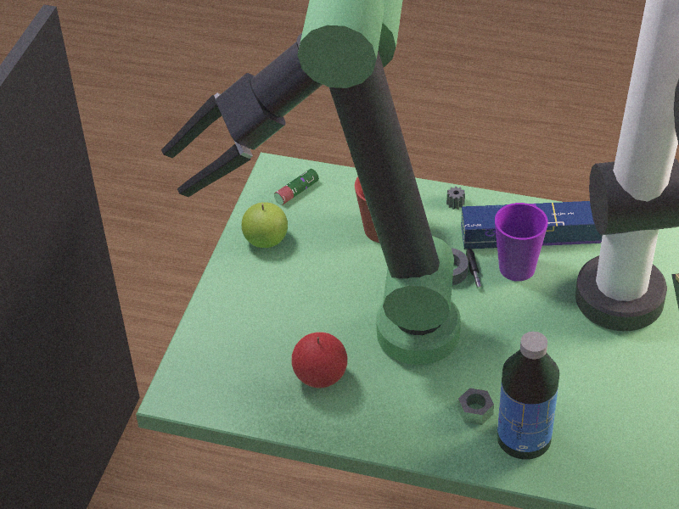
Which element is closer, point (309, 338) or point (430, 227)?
point (309, 338)

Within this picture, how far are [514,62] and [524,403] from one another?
72.52 inches

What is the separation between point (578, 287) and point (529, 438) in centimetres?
26.6

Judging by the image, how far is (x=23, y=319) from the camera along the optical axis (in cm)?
206.9

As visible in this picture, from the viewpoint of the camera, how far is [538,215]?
184.3 centimetres

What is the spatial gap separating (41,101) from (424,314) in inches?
26.46

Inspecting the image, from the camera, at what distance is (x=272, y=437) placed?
5.585 feet

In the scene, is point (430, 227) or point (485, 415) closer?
point (485, 415)

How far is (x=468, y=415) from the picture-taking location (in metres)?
1.70

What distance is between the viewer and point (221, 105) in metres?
1.60

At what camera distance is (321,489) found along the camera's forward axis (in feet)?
8.12

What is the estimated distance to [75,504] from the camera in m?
2.41

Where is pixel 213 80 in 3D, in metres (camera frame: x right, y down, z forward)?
(-0.299, -0.413, 3.300)

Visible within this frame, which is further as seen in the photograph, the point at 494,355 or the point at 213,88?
the point at 213,88

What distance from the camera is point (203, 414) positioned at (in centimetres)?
173.0

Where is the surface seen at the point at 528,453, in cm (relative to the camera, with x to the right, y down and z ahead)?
(22.5, 23.7, 165.9)

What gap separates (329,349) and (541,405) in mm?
277

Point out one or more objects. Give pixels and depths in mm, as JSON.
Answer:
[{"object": "nut", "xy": [475, 413], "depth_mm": 1692}, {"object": "battery", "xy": [296, 187], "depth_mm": 1989}]
